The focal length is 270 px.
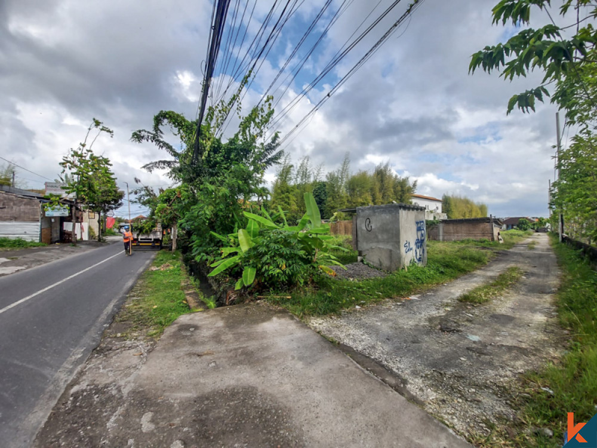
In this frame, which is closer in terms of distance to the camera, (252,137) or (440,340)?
(440,340)

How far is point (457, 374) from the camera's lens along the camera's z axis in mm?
2400

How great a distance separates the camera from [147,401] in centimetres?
202

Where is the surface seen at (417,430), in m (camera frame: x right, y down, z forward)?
(0.77, 1.33, 1.71)

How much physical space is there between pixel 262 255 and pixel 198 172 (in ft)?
20.8

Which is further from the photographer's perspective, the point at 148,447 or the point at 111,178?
the point at 111,178

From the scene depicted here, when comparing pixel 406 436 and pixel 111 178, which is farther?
pixel 111 178

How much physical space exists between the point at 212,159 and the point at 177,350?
8.33 m

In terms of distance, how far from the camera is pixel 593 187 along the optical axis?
4.67 m

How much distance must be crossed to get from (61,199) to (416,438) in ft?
75.2

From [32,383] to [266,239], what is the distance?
3.23 metres

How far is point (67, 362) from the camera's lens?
285cm

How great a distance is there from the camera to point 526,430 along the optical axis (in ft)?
5.72

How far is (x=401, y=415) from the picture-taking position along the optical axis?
1836 millimetres

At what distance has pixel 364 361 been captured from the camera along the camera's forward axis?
8.71ft

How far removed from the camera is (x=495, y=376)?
7.82 feet

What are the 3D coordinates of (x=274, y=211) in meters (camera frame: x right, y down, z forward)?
(-0.70, -0.38, 7.84)

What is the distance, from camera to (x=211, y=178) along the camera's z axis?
26.2 ft

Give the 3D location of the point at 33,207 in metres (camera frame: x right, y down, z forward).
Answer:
(-16.27, -1.01, 16.31)

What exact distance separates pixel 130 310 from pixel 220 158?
6.53 metres

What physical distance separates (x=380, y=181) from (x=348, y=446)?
105 ft

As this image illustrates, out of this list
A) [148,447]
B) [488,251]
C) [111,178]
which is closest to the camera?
[148,447]

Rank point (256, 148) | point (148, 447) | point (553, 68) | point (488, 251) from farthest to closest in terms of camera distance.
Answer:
point (488, 251)
point (256, 148)
point (553, 68)
point (148, 447)
